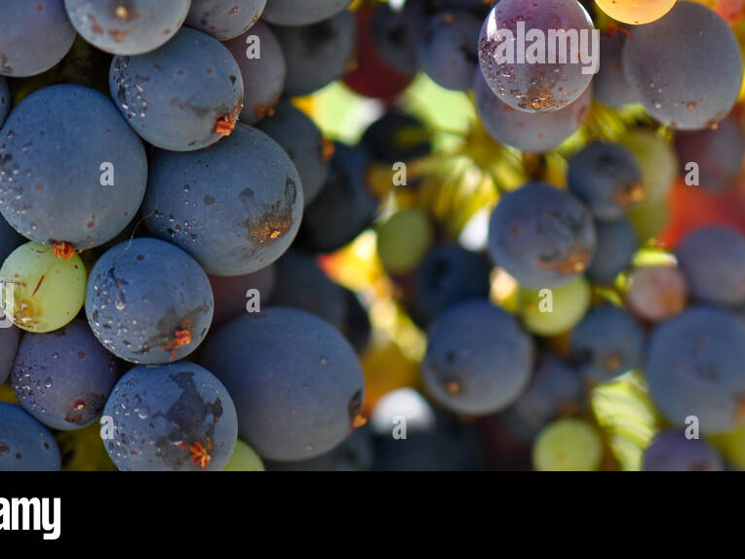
What's the camera's distance to the dark blue grape seen at x=68, y=167?
~0.13m

